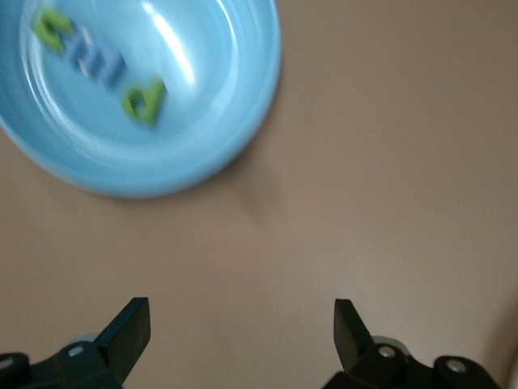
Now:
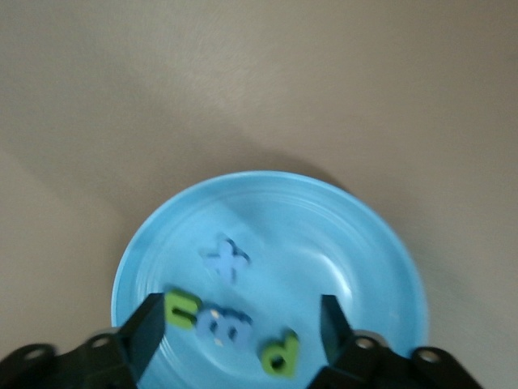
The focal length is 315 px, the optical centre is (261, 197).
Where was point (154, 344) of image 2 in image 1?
on the gripper
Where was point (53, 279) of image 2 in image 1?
out of view
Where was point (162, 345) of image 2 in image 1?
[23, 59]
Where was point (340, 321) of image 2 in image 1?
on the gripper
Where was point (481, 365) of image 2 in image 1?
[331, 159]
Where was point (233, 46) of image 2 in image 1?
out of view
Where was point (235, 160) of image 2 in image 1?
out of view
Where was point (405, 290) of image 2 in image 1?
[267, 36]
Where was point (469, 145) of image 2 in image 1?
out of view
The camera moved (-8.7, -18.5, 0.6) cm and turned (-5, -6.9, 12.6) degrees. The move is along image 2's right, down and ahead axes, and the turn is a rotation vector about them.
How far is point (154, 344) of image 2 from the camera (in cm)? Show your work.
In image 1: it moves with the camera, so can't triangulate
Estimated depth: about 14.1 cm
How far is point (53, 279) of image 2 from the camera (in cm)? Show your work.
In image 1: out of view, so can't triangulate
Estimated depth: about 22.8 cm
